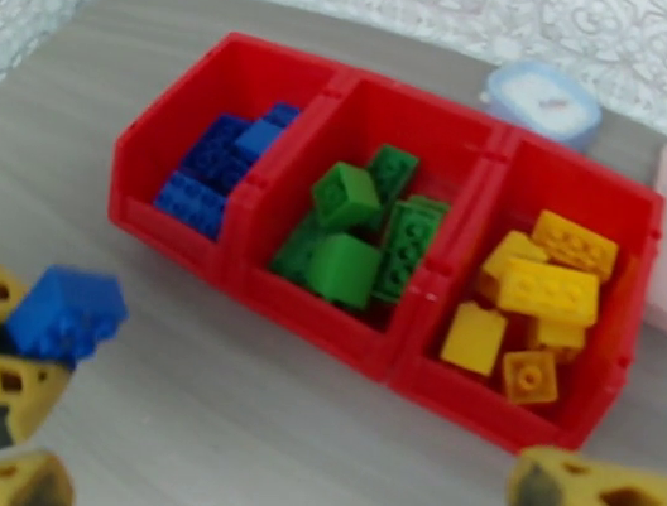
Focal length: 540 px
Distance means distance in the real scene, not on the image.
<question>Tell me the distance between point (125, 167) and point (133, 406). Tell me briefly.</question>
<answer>The distance from point (125, 167) to point (133, 406) is 6.8 inches.</answer>
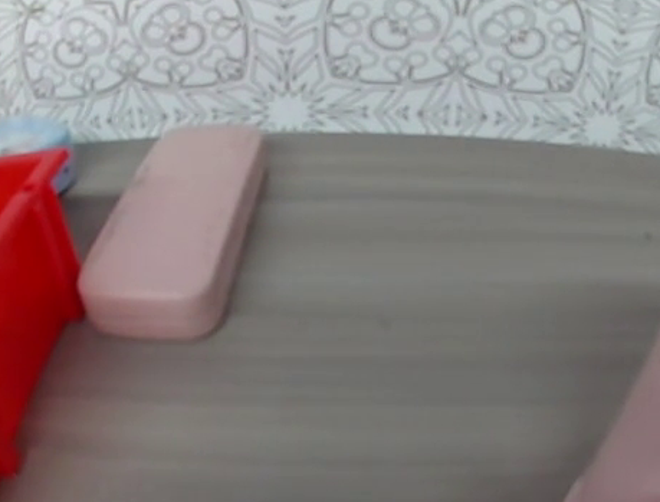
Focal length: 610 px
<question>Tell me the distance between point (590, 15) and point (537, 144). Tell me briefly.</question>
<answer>The distance from point (590, 15) to point (537, 144) is 4.3 inches.</answer>
